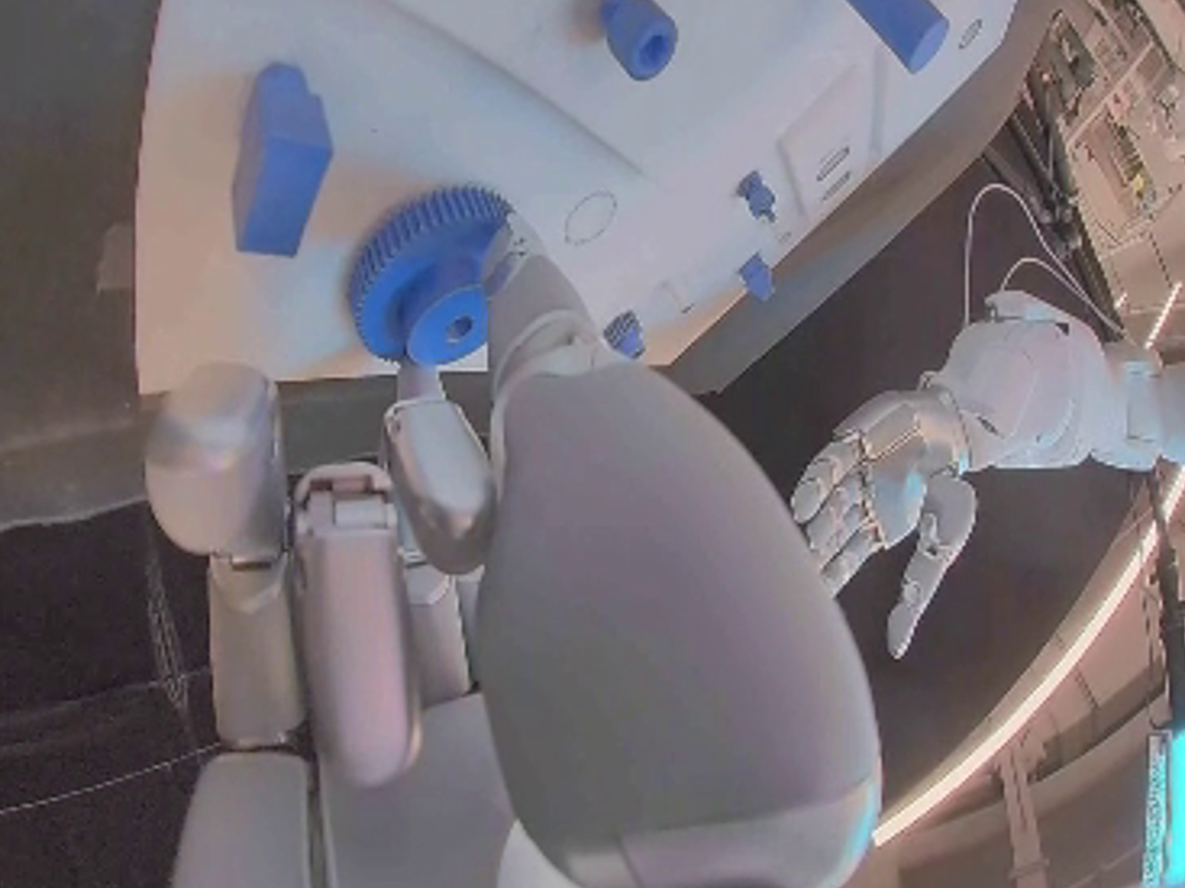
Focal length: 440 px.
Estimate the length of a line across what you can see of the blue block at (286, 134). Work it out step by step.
Real span ≈ 3.0 cm
Endpoints: (270, 252), (296, 67)
Span in the image = √((296 - 270)² + (252 - 67)²) = 187 px
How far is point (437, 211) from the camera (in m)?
0.112
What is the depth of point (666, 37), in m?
0.074
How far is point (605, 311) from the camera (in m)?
0.235
